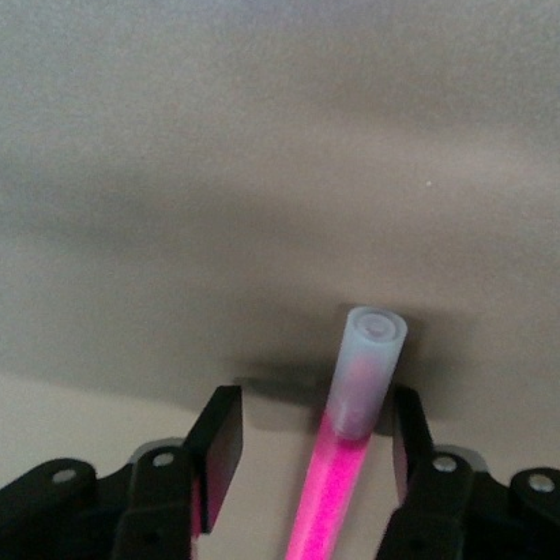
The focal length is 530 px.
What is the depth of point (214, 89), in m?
0.115
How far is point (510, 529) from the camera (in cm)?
10.4
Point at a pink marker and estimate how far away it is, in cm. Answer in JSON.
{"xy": [375, 331], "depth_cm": 13.3}
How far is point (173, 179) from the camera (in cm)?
12.7
